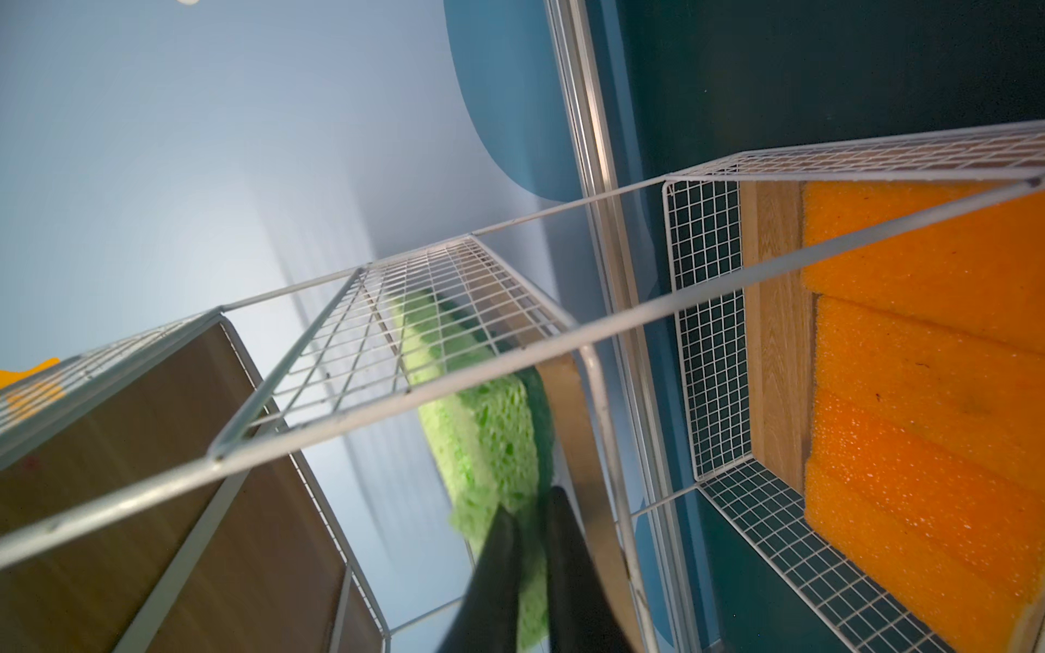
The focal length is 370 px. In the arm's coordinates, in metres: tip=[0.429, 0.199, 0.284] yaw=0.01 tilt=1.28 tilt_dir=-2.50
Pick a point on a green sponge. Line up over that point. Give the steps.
Green sponge: at (487, 427)
Going straight down, the gripper lands at: (606, 468)
Offset right in the picture ~ -0.016 m
Offset up in the picture ~ 0.022 m
Picture right, in the arm's axes = (cos(yaw), sin(yaw)) = (cos(0.01), sin(0.01)) = (1.000, 0.010)
Picture up, in the arm's axes = (-sin(yaw), cos(yaw)) = (-0.010, 1.000)
Move = offset right * picture right + offset up * picture up = -0.016 * (1.000, 0.010) + 0.022 * (-0.010, 1.000) = (-0.016, 0.022) m
Goal = tip + move = (0.429, 0.199) + (-0.016, 0.022) = (0.413, 0.221) m
Length of the move = sqrt((-0.016)**2 + 0.022**2) = 0.027 m
Lined up before moving (within 0.02 m)? 0.027 >= 0.02, so no
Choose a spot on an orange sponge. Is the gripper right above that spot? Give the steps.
Orange sponge: at (959, 388)
Going straight down, the gripper lands at: (606, 468)
Offset right in the picture ~ 0.034 m
Offset up in the picture ~ -0.081 m (measured in the arm's xy plane; from this camera angle, the point appears above the landing spot)
Picture right, in the arm's axes = (cos(yaw), sin(yaw)) = (cos(0.01), sin(0.01)) = (1.000, 0.010)
Picture up, in the arm's axes = (-sin(yaw), cos(yaw)) = (-0.010, 1.000)
Move = offset right * picture right + offset up * picture up = 0.034 * (1.000, 0.010) + (-0.081) * (-0.010, 1.000) = (0.035, -0.081) m
Goal = tip + move = (0.429, 0.199) + (0.035, -0.081) = (0.464, 0.118) m
Length of the move = sqrt(0.035**2 + (-0.081)**2) = 0.088 m
Lined up (within 0.02 m)? 0.088 >= 0.02, so no
